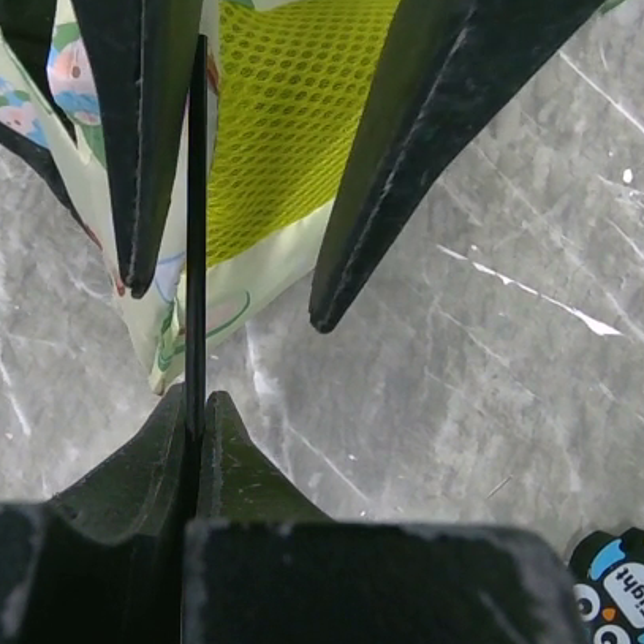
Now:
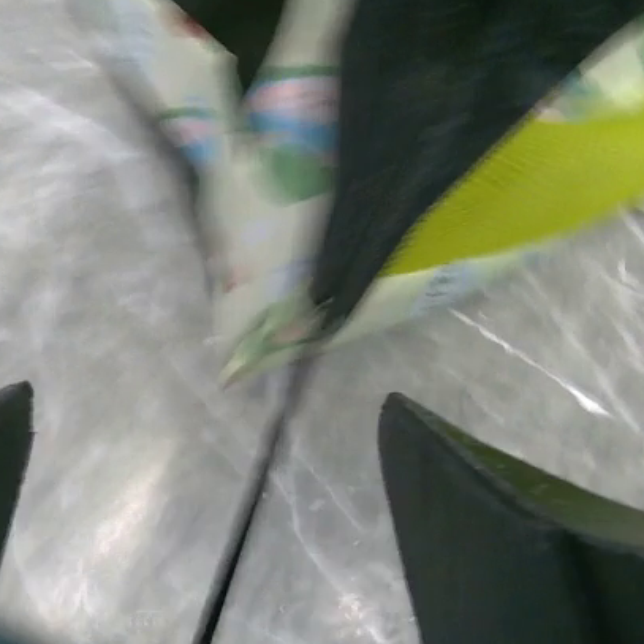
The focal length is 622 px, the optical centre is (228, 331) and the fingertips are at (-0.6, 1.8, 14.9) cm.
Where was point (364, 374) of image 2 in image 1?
[351, 331]
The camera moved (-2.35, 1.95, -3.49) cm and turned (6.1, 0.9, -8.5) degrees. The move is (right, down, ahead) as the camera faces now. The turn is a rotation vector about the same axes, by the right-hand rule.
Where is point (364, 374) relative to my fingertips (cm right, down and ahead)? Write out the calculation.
Match in image 1: (351, 331)
Lens distortion: small
With the camera's turn undone = (351, 331) rotated by (-6.1, -0.9, 8.5) degrees = (335, 415)
Shift in y = 415 - 374 = 41 px
Pixels from centre = 415 - 331 = 84 px
Depth = (focal length * move down - pixels from centre * move ahead) / shift = (622 * 1.95 - 84 * (-3.49)) / 41 = (1212.9 - (-293.16)) / 41 = 1506.06 / 41 = 36.7 cm
Right of the camera = (x - centre x) * depth / focal length = (364 - 228) * 36.7 / 622 = 8.0 cm
Down from the camera = (y - centre y) * depth / focal length = (374 - 331) * 36.7 / 622 = 2.5 cm
From the fingertips = (right, down, depth) - fingertips = (8.0, 2.5, 36.7) - (-0.6, 1.8, 14.9) = (8.6, 0.7, 21.8) cm
Between the fingers? no
